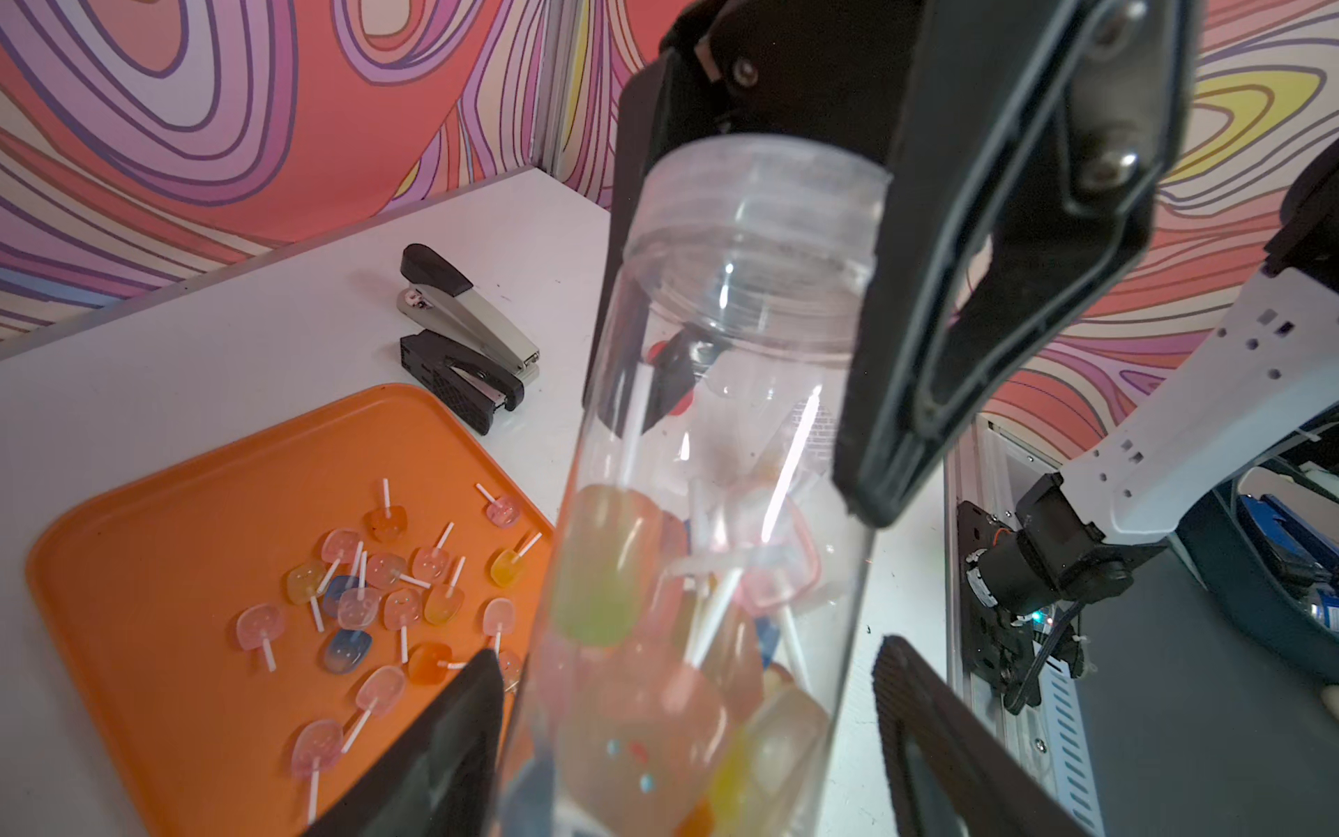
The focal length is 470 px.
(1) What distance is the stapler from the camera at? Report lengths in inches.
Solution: Roughly 16.3 in.
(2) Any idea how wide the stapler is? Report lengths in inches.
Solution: I'd put it at 3.5 in.
